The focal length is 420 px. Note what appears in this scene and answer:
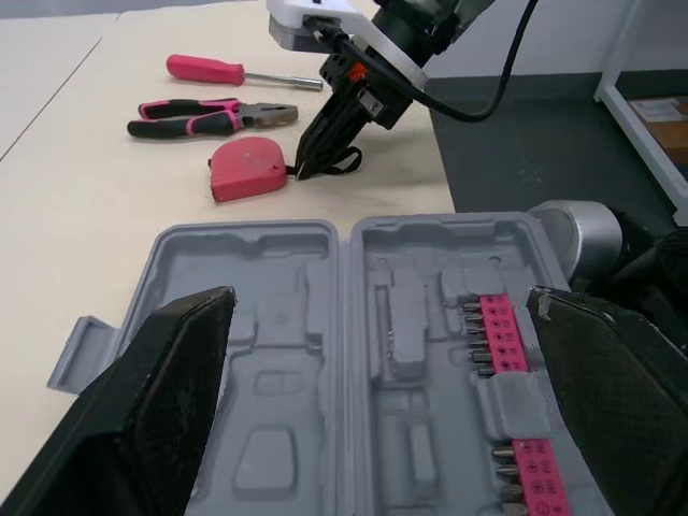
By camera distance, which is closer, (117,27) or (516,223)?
(516,223)

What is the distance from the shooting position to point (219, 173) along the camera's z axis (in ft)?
1.047

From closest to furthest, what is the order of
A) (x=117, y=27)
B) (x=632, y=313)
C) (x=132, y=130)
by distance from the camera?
(x=632, y=313) → (x=132, y=130) → (x=117, y=27)

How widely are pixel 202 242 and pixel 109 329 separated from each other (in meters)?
0.079

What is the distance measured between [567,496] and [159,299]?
0.234 meters

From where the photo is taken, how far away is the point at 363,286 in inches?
9.29

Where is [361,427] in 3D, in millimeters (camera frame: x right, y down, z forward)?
(6, 73, 189)

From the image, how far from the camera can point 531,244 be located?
252 mm

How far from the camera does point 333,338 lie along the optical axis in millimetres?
218

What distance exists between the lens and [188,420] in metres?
0.070

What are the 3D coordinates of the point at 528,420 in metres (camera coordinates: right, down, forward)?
(0.080, 0.070, 0.188)

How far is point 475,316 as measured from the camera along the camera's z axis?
0.749ft

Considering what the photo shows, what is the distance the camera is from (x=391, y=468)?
189 mm

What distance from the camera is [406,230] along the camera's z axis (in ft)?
0.880

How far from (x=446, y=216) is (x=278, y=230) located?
0.349 feet

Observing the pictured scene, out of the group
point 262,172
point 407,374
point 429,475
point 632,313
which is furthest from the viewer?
point 262,172

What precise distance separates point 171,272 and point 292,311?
0.290 feet

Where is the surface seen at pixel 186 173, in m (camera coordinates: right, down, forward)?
(-0.134, -0.074, 0.352)

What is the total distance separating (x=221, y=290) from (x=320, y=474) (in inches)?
5.11

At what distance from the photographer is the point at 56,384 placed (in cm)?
19.3

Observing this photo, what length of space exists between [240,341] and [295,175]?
160mm

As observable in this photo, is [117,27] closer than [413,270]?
No
